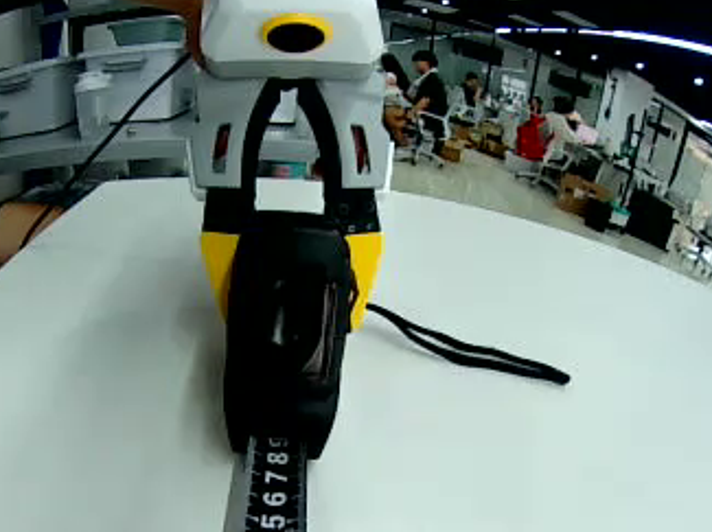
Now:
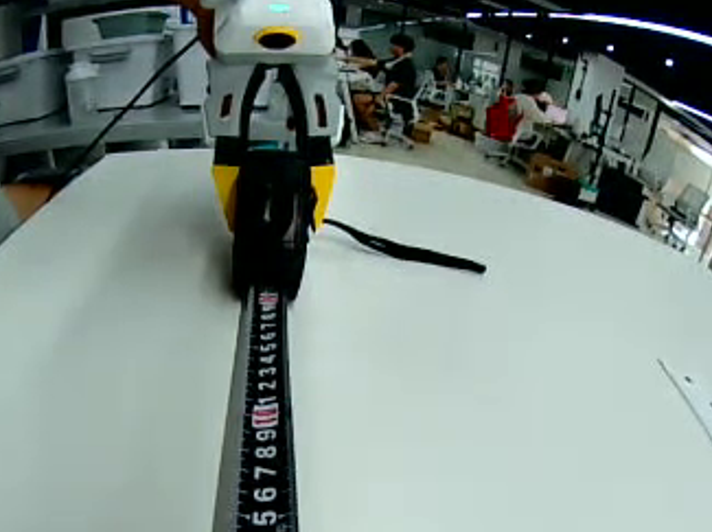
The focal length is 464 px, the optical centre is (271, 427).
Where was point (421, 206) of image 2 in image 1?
[477, 265]
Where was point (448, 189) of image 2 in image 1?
[503, 236]
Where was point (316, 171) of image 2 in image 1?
[356, 245]
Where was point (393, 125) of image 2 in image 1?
[423, 142]
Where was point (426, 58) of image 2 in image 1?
[454, 73]
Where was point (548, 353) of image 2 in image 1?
[640, 510]
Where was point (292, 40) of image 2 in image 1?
[318, 36]
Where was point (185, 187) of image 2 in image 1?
[185, 233]
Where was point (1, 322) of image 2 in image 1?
out of view
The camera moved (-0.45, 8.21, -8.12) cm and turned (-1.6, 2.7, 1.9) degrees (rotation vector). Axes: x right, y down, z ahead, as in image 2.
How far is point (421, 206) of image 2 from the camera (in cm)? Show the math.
Same point in image 1: (477, 265)
Lens distortion: too large to triangulate
Estimated depth: about 44.9 cm
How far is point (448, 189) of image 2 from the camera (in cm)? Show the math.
Same point in image 1: (503, 236)
Lens distortion: too large to triangulate
Estimated depth: about 52.2 cm
